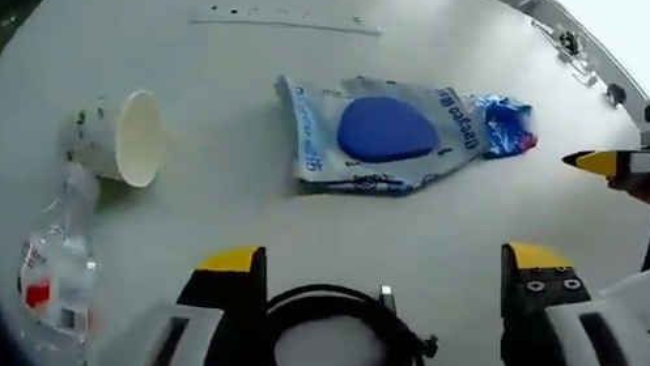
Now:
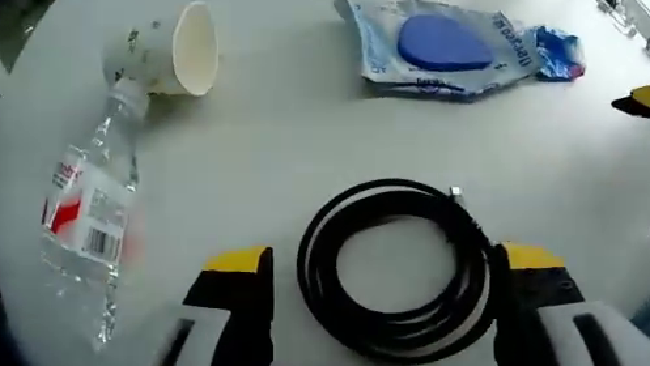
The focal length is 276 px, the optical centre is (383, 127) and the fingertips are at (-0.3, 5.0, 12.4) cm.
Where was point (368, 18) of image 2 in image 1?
[309, 104]
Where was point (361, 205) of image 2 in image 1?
[293, 306]
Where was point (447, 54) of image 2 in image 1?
[388, 143]
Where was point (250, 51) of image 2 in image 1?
[193, 135]
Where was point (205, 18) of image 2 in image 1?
[149, 108]
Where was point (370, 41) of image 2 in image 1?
[309, 132]
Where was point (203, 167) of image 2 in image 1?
[151, 259]
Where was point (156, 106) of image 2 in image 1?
[106, 189]
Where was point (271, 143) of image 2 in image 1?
[210, 240]
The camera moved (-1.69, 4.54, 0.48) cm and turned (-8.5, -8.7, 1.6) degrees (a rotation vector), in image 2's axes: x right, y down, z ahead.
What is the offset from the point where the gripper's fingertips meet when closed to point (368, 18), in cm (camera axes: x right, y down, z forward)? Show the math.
In image 1: (309, 104)
Lens distortion: too large to triangulate
Estimated depth: about 24.7 cm
Right of the camera: about -1.4 cm
Down from the camera: about -10.3 cm
From the fingertips = (right, down, depth) - fingertips = (-1.4, -10.3, 24.7) - (-0.3, 5.0, 12.4) = (-1.1, -15.3, 12.3) cm
Would the fingertips close on that exact spot? no
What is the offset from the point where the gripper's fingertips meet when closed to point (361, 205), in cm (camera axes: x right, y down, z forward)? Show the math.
In image 1: (293, 306)
Lens distortion: too large to triangulate
Estimated depth: about 15.3 cm
Right of the camera: about -1.2 cm
Down from the camera: about 4.5 cm
From the fingertips = (right, down, depth) - fingertips = (-1.2, 4.5, 15.3) - (-0.3, 5.0, 12.4) = (-0.9, -0.5, 2.9) cm
Would the fingertips close on that exact spot? no
